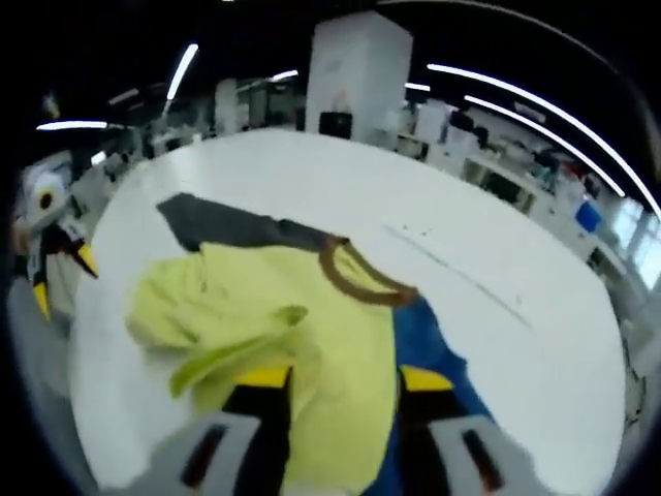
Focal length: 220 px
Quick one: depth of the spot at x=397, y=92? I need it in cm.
233
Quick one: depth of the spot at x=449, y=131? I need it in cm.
171
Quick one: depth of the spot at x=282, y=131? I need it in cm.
124
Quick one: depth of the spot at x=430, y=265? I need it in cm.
29
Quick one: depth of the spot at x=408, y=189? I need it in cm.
51
